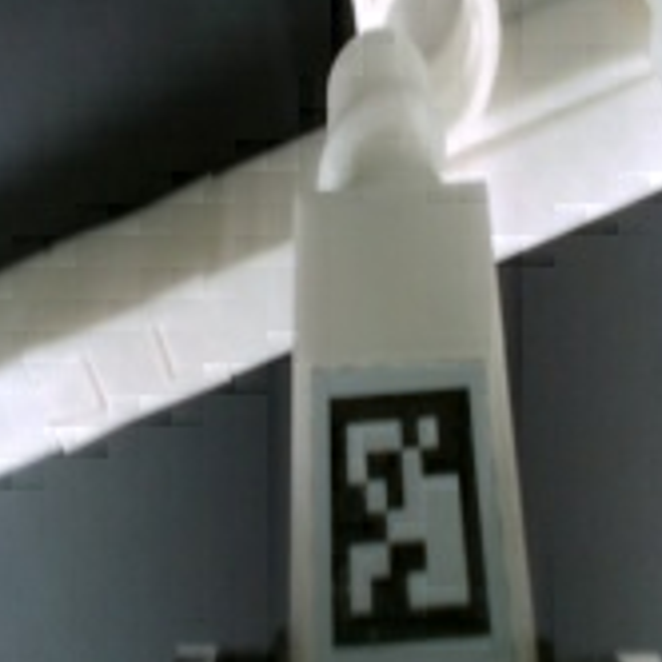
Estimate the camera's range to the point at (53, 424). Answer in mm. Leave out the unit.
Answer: 186
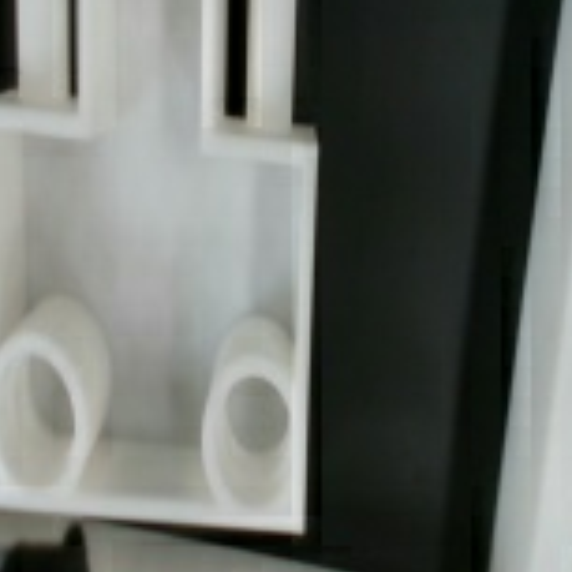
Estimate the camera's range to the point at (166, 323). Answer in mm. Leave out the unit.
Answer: 209
